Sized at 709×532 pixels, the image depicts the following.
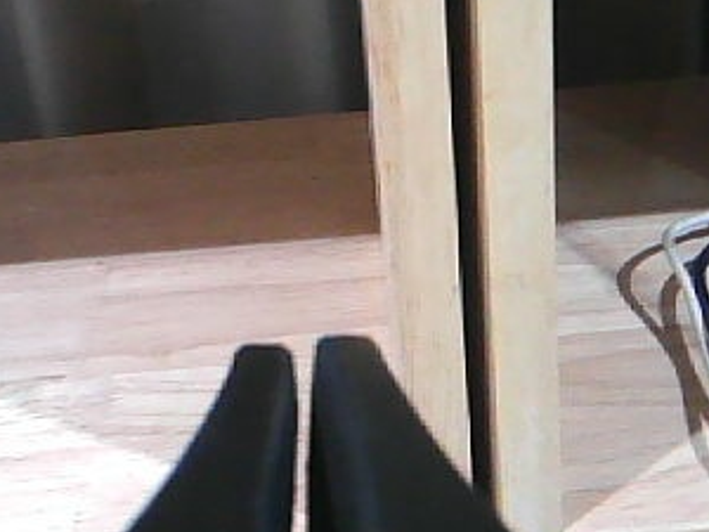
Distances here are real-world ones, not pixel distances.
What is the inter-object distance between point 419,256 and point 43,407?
17.8 centimetres

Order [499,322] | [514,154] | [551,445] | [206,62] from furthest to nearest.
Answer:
[206,62], [551,445], [499,322], [514,154]

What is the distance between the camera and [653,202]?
492 millimetres

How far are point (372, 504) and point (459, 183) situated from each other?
0.216m

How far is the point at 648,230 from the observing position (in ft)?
1.546

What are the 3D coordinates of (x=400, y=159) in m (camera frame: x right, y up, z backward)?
(0.011, 0.025, -0.271)

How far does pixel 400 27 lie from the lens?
0.255 meters

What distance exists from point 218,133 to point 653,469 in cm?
30.9

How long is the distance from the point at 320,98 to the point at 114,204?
0.595ft

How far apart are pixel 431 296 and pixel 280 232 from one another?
209 millimetres

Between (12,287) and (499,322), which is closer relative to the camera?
(499,322)

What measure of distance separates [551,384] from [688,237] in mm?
173

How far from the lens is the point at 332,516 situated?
0.307ft

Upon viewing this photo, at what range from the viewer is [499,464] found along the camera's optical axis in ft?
1.074

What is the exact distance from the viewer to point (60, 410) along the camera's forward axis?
402 mm

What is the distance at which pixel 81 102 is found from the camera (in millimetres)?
671

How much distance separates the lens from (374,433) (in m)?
0.097

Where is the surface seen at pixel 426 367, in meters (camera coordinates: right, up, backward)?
(0.018, -0.025, -0.301)

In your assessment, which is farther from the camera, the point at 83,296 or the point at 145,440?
the point at 83,296

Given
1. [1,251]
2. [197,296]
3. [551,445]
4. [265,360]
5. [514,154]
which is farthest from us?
[1,251]

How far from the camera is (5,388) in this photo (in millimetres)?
415

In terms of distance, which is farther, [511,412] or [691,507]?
[691,507]

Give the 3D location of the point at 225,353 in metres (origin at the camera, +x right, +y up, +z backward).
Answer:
(-0.046, -0.031, -0.421)
